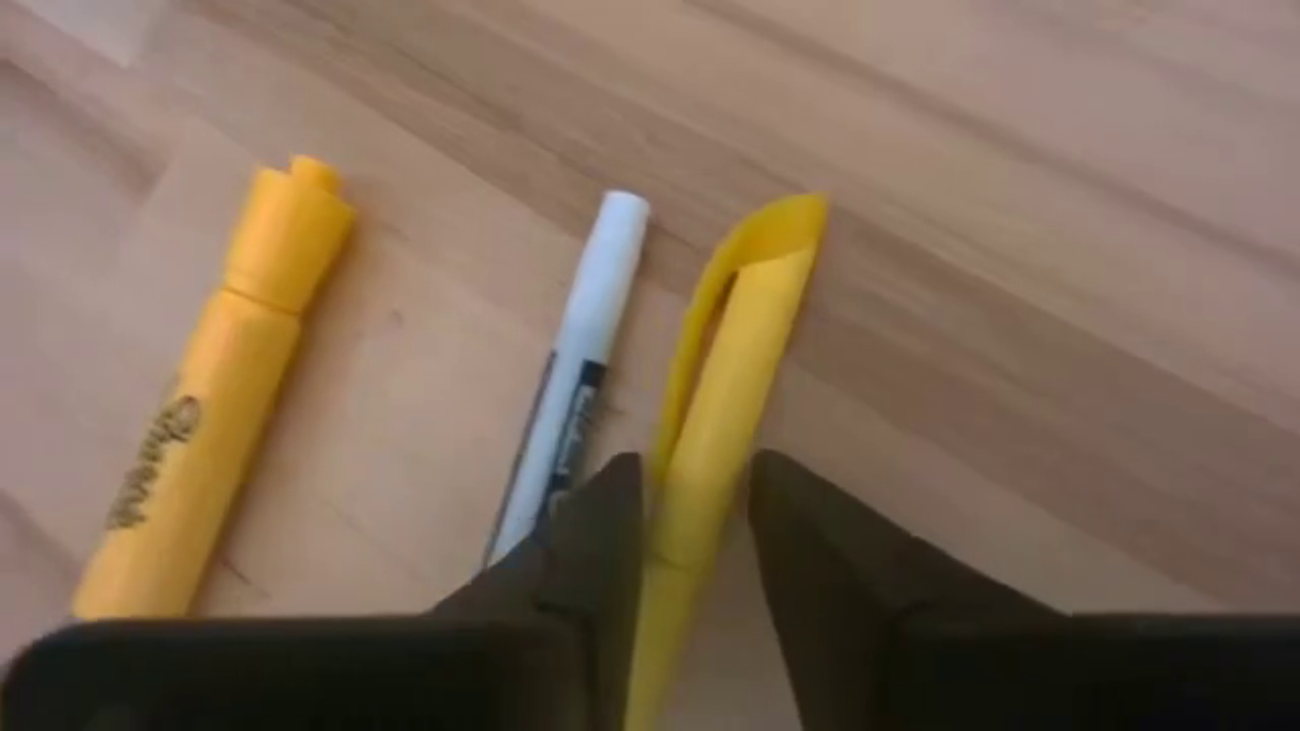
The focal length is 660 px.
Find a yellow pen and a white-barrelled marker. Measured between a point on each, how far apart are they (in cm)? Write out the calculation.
Yellow pen: at (709, 386), depth ≈ 10.0 cm
White-barrelled marker: at (569, 386), depth ≈ 10.3 cm
Gap in the image plane ≈ 2.1 cm
Depth gap = 10.3 − 10.0 = 0.3 cm
Total distance = √(gap in the image plane² + depth gap²) = √(2.1² + 0.3²) = 2.1 cm
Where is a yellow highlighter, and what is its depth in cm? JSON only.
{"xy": [214, 407], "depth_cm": 11.0}
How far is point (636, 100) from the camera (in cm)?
11.2
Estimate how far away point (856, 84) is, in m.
0.105
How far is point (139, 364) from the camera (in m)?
0.125
